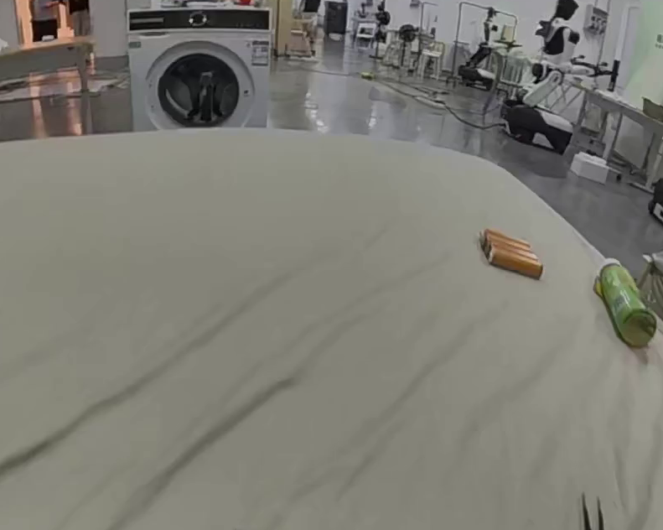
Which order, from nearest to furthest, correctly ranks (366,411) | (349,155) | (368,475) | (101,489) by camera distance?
(101,489) < (368,475) < (366,411) < (349,155)

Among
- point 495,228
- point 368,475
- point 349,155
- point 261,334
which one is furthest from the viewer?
point 349,155

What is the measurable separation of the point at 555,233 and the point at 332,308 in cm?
52.3

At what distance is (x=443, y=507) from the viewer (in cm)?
29.0

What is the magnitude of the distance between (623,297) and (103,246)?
65.2 centimetres

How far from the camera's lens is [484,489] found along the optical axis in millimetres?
309

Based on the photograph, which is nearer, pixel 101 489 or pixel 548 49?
pixel 101 489

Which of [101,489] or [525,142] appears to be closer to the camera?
[101,489]

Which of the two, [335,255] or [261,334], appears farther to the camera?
[335,255]

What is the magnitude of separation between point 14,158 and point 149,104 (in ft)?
4.087

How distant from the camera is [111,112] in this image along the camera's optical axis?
12.271 ft

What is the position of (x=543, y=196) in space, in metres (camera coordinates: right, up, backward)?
(1.438, 0.507, -3.099)

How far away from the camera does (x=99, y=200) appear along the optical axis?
62.9cm

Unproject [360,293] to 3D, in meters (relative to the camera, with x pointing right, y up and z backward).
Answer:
(0.031, -0.029, -0.498)

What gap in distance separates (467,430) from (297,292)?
0.703 feet

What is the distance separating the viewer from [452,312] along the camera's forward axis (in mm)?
500

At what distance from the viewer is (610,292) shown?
605 mm

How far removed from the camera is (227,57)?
1.907 m

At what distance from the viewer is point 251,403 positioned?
34.0 cm

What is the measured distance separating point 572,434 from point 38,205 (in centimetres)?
71.0

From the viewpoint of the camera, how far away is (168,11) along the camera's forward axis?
176.7 centimetres

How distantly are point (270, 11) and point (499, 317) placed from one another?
5.891ft

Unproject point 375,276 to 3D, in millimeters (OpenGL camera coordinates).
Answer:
(49, -12, -536)
